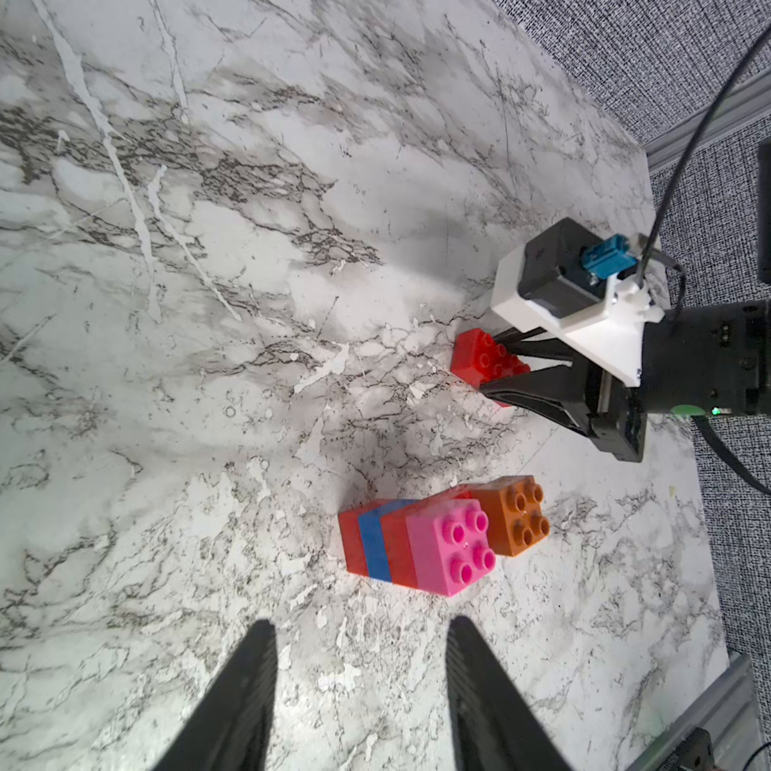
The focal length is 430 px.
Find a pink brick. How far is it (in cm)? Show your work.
Pixel: (446, 528)
Opposite edges: (412, 555), (486, 540)
Span in pixels = √((486 - 412)² + (555 - 540)²) = 76 px
Actual span ≈ 3.4 cm
Distance = focal length × actual span / span in pixels = 430 × 3.4 / 76 = 19.2 cm
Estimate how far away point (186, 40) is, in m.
0.225
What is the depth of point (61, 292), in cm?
17.5
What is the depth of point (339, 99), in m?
0.284
